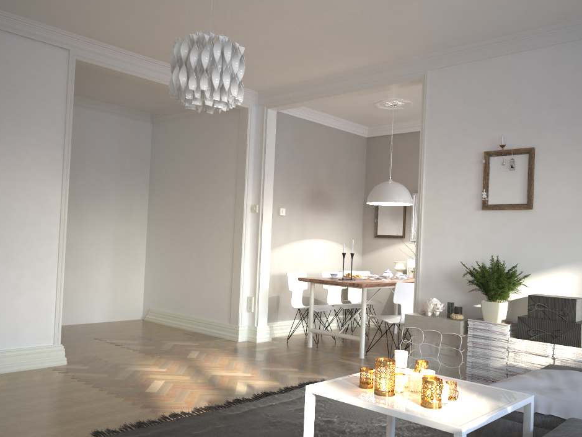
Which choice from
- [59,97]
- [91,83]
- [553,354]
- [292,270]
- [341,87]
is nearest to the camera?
[553,354]

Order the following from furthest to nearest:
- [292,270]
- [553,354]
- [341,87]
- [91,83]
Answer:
[292,270]
[91,83]
[341,87]
[553,354]

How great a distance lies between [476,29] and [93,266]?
5.20 meters

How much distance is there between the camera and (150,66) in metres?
5.25

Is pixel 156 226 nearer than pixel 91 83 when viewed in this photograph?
No

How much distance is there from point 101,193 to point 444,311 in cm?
458

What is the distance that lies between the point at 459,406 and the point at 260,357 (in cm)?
334

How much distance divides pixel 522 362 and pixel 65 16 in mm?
4283

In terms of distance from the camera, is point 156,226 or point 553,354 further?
point 156,226

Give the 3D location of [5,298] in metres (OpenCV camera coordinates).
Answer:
(-2.25, 0.63, 4.34)

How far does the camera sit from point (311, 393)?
2.31m

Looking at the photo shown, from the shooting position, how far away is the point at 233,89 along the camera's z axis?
8.39 ft

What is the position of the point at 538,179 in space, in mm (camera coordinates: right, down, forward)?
(1860, -290, 4122)

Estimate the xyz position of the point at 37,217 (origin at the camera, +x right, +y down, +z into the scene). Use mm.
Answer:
(-2081, -7, 4524)

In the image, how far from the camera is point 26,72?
14.7ft

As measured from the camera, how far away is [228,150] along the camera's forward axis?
6.43m

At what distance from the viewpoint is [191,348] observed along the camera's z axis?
5.56 m

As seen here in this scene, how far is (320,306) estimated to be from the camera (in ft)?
20.1

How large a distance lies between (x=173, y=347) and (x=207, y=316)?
3.13 feet

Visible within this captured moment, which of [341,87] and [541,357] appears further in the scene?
[341,87]

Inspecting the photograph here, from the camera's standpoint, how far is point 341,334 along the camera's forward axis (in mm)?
5633

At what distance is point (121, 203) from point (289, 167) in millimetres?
2314

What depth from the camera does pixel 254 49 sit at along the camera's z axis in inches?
191
